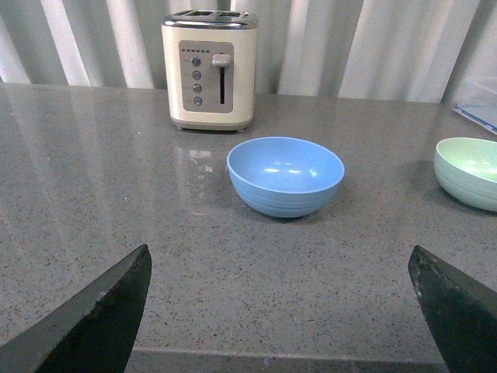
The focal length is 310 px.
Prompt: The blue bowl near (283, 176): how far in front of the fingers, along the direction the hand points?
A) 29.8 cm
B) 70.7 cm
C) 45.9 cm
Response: A

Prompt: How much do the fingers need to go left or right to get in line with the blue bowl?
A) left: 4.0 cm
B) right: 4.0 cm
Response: B

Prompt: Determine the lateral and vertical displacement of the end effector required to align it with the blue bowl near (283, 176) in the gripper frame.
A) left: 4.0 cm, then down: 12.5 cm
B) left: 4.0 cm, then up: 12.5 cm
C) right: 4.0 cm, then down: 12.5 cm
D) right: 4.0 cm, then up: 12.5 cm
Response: C

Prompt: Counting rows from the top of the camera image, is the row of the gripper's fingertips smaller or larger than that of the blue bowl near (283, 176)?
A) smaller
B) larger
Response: B

